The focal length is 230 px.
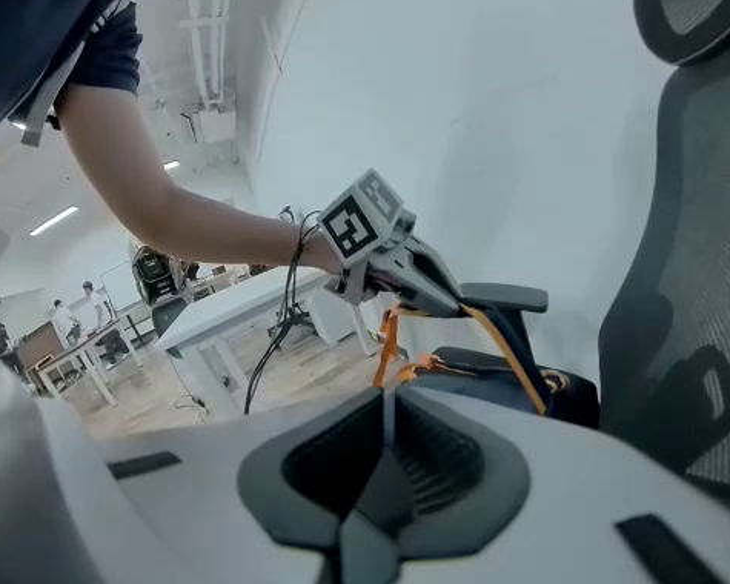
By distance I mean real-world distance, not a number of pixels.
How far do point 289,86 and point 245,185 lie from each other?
3980mm

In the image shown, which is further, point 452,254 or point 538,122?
point 452,254

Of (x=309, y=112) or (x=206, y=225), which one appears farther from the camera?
(x=309, y=112)

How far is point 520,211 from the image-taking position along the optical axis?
46.8 cm

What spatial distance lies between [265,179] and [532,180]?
3.315 metres

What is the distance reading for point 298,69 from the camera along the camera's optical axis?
103.0cm

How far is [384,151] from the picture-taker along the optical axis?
79.1 cm

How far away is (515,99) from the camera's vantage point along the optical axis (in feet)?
1.132

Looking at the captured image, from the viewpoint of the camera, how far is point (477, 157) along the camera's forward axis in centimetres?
50.0

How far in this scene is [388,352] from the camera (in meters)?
0.359

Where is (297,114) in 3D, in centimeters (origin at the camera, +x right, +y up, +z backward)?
(-47.7, 117.9, -129.0)

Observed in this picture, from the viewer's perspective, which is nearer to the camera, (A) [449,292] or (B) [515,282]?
(A) [449,292]

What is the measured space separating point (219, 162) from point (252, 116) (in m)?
2.517

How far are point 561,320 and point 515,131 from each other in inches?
18.83

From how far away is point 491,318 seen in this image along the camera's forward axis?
0.800 ft

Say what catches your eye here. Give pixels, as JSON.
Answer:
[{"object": "strap", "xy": [512, 343]}, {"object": "backpack", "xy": [550, 381]}]

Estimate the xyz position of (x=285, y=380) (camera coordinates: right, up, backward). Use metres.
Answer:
(-0.573, -0.631, -1.580)

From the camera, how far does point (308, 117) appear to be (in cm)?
118.9
